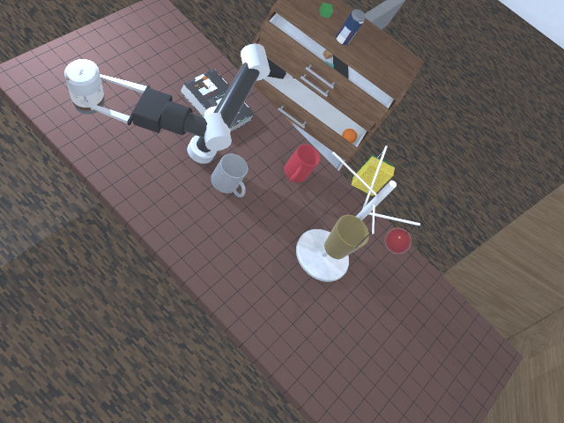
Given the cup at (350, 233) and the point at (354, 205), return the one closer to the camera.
The cup at (350, 233).

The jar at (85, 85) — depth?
1.64 m.

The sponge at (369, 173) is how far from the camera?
1.99 m.

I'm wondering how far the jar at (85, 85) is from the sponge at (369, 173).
0.78 m.

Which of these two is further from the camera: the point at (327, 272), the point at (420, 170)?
The point at (420, 170).

